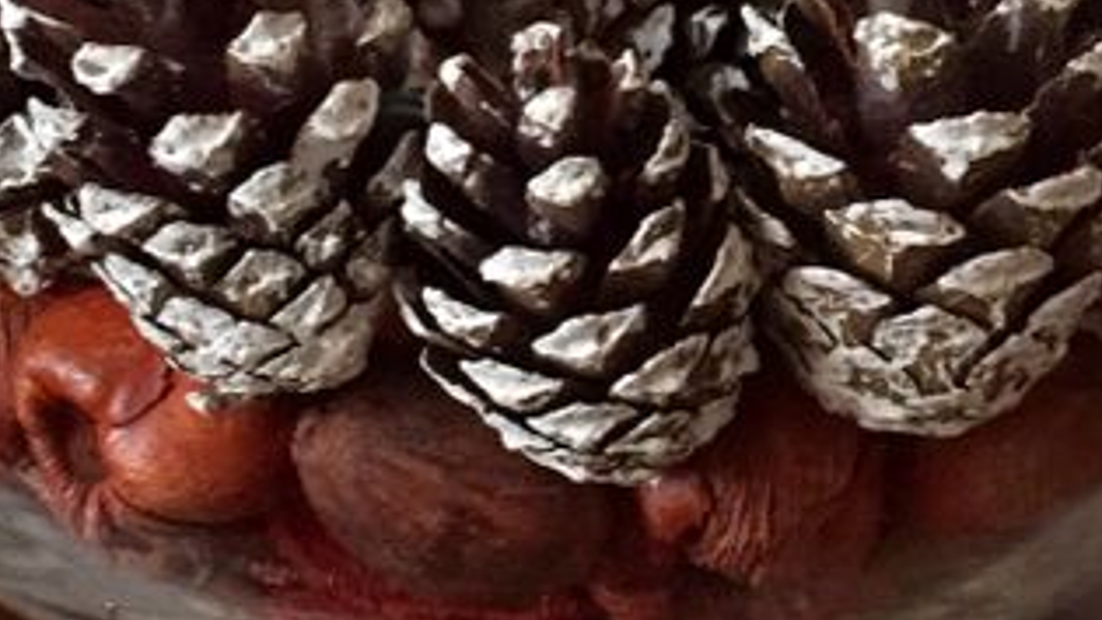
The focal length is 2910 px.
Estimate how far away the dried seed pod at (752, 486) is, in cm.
33.2
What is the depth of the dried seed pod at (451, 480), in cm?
32.9
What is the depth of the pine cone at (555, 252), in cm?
30.1
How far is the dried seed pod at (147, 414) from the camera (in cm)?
33.8
